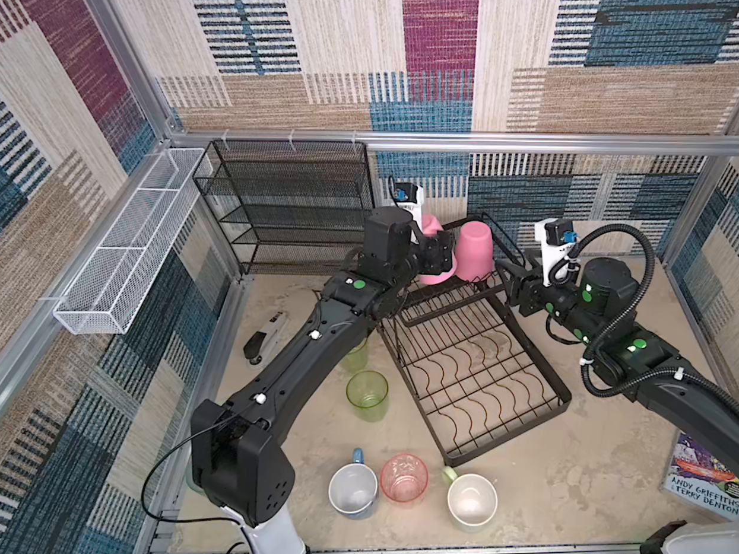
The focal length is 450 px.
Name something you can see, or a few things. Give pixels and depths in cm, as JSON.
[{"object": "pink translucent glass cup", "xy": [404, 477], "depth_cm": 86.2}, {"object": "white blue-handled mug", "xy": [352, 487], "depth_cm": 82.9}, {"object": "white wire mesh basket", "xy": [118, 269], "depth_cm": 75.1}, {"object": "black mesh shelf unit", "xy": [241, 180], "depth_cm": 104.9}]
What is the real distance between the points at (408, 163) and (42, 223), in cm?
67.4
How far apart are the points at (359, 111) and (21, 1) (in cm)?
52.1
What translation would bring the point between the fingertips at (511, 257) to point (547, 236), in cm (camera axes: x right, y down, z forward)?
3.1, -1.8, -11.4
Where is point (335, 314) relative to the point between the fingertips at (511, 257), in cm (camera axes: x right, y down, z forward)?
-24.9, 9.0, -18.7
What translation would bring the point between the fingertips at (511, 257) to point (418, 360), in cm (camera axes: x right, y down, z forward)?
-16.4, 20.2, 27.2
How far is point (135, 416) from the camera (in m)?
0.836
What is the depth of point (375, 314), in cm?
58.7
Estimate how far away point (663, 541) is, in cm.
65.3
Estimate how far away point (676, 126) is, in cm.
97.9
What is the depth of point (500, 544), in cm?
81.3
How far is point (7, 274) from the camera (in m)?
0.598
